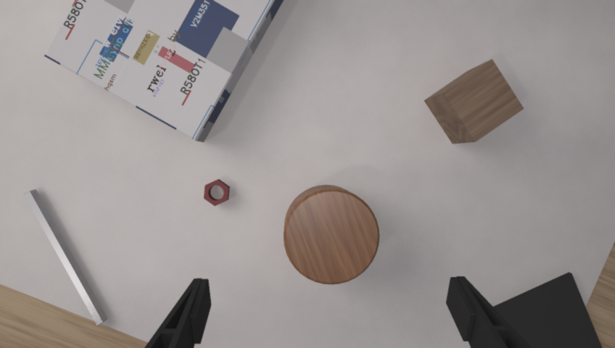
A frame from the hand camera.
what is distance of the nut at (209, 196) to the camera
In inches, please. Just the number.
9.1
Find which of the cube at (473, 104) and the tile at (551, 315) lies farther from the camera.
tile
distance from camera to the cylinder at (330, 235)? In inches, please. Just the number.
8.1
